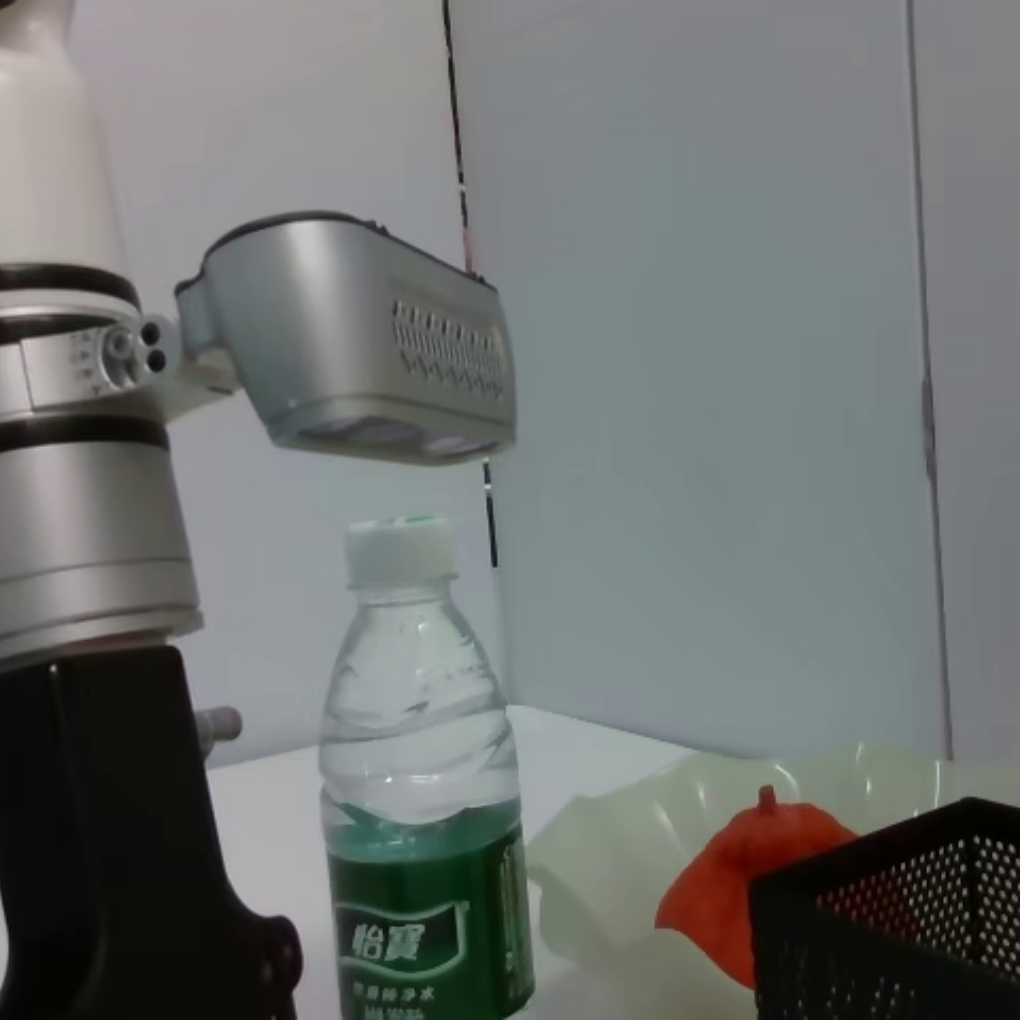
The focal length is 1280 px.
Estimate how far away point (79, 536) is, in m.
0.25
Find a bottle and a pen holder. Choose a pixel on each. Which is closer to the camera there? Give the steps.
Bottle: pixel (417, 742), depth ≈ 37.4 cm
Pen holder: pixel (980, 908), depth ≈ 29.9 cm
Compare the depths: 29.9 < 37.4
Closer: pen holder
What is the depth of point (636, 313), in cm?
78.1
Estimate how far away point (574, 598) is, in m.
0.87
